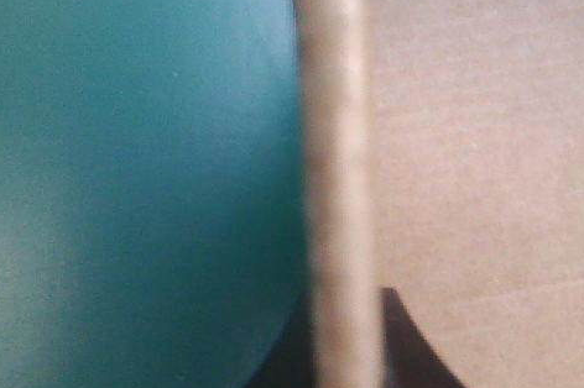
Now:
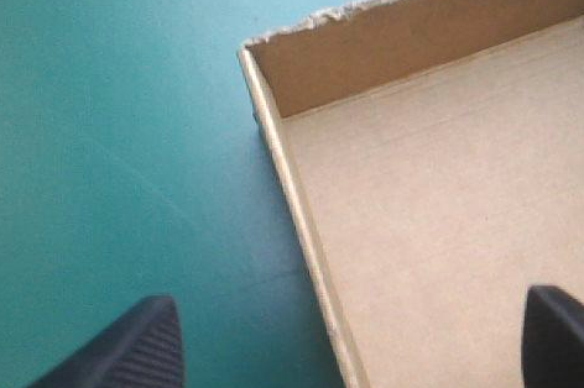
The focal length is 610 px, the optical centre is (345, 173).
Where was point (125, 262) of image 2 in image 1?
[174, 47]
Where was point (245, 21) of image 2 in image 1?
out of view
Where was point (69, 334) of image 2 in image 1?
[82, 107]
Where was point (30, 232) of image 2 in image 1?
out of view
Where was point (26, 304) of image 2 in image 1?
[38, 51]
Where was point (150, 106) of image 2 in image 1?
out of view
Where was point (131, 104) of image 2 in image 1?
out of view
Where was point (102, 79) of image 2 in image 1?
out of view
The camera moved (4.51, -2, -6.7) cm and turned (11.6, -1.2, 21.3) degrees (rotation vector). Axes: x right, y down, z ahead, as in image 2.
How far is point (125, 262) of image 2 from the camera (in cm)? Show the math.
Match in image 1: (174, 47)
Lens distortion: small
Corrected for the turn = (174, 47) rotated by (-11.6, 1.2, -21.3) degrees = (178, 237)
Disparity in x = 178 - 125 = 53 px
Pixels from centre = 178 - 345 = -167 px
Depth = (focal length × move right - pixels from centre × move ahead) / disparity = (610 × 4.51 - (-167) × (-6.7)) / 53 = (2751.1 - 1118.9) / 53 = 1632.2 / 53 = 30.8 cm
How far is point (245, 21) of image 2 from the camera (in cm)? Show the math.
Match in image 1: out of view, so can't triangulate
Estimated depth ≈ 34.1 cm
